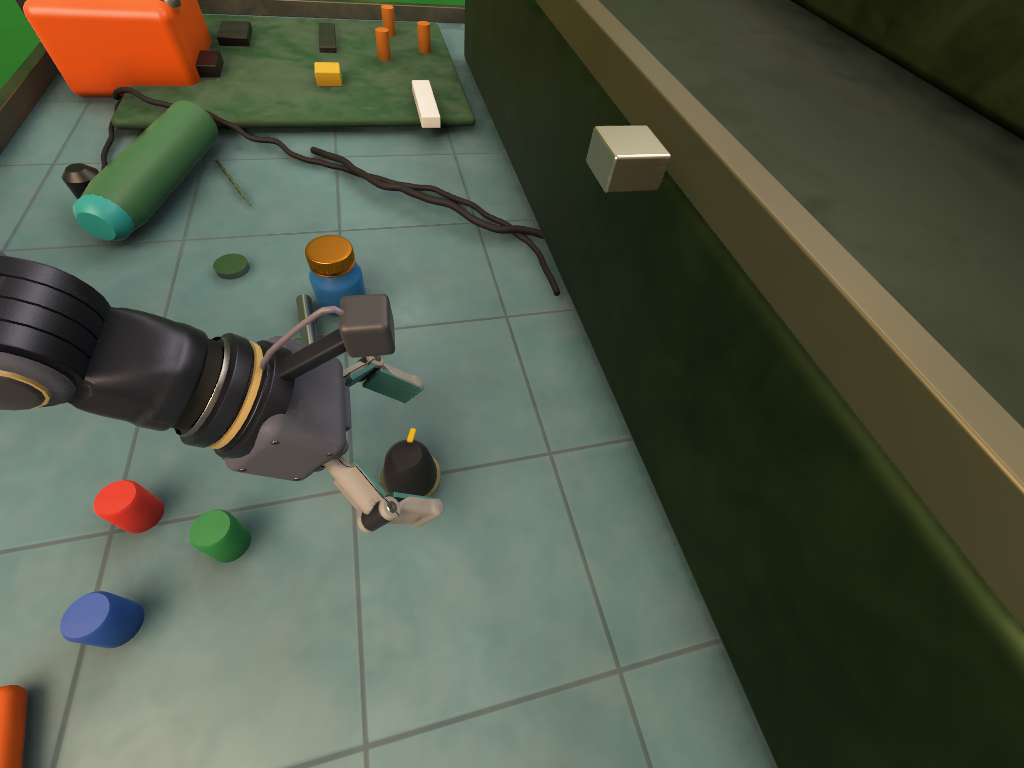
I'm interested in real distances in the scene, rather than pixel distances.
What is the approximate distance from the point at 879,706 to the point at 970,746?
39mm

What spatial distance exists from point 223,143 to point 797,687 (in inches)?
35.61

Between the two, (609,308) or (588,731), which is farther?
(609,308)

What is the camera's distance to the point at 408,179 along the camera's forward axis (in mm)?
673

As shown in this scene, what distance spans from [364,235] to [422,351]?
0.210m

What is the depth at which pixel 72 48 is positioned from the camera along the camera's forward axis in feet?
2.145

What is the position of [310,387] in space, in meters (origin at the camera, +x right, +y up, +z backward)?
(-0.119, -0.002, -0.268)

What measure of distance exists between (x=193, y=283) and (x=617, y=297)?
466 mm

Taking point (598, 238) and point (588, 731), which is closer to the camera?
point (588, 731)

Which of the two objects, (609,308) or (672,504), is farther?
(609,308)

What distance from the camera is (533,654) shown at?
335 millimetres

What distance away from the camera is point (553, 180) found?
54.4 centimetres

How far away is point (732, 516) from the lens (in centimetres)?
31.0

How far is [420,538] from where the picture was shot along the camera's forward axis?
1.230 feet

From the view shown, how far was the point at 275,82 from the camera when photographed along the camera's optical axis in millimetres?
757

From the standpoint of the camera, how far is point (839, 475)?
0.226m

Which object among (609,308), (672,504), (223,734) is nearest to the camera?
(223,734)

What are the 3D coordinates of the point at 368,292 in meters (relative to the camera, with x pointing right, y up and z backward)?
(-0.168, 0.107, -0.531)

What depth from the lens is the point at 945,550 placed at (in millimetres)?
186

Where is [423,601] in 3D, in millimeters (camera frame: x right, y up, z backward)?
(-68, -166, -348)

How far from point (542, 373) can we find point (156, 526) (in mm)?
361

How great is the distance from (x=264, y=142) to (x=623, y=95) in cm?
55.9

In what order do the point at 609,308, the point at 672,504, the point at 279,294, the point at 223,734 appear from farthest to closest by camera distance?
1. the point at 279,294
2. the point at 609,308
3. the point at 672,504
4. the point at 223,734
